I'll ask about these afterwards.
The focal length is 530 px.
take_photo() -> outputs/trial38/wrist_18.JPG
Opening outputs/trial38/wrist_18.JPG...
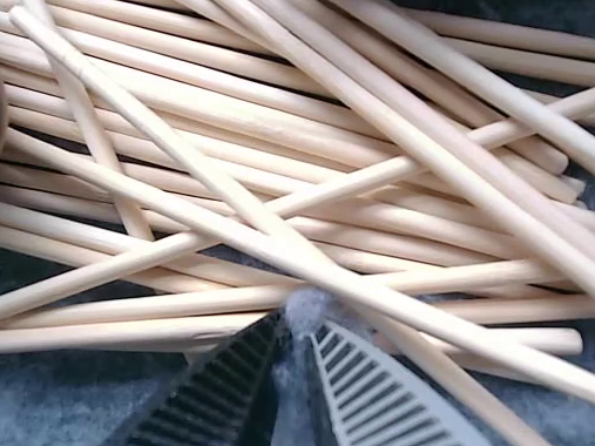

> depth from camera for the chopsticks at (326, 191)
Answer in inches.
4.9 inches.
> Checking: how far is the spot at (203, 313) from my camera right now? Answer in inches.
5.1 inches.
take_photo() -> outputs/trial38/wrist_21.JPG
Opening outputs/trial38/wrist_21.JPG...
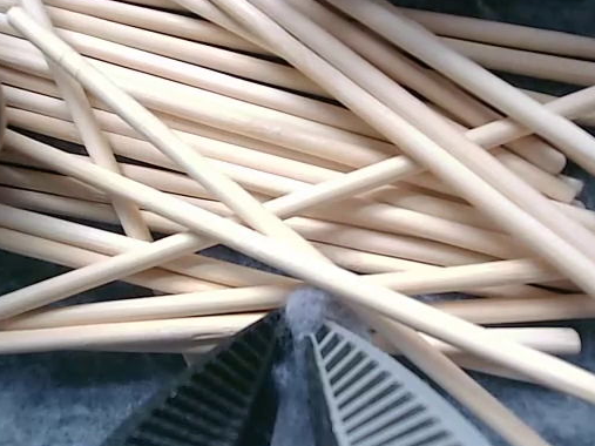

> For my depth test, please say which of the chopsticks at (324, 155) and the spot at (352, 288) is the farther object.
The chopsticks at (324, 155).
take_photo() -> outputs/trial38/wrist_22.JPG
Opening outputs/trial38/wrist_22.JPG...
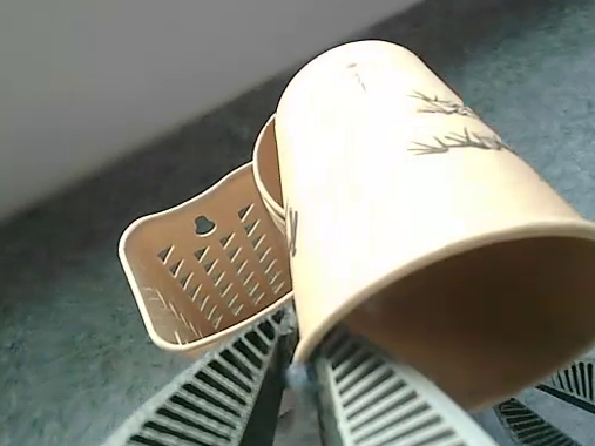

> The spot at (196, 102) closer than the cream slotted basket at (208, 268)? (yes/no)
No.
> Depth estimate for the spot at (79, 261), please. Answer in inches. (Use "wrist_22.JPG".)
17.6 inches.
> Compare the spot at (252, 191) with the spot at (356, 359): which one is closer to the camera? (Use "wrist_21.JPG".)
The spot at (356, 359).
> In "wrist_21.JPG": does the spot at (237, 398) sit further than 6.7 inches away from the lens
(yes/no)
No.
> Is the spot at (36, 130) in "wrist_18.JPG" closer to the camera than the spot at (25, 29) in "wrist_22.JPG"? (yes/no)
Yes.
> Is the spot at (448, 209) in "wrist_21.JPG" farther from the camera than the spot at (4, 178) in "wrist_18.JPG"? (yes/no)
No.
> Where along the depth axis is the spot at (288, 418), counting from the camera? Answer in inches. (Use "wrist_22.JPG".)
13.8 inches.
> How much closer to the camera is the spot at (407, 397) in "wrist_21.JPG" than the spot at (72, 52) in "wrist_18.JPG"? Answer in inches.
1.8 inches.
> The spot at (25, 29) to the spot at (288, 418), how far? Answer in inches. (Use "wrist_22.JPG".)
12.9 inches.
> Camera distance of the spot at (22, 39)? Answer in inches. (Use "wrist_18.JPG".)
6.0 inches.
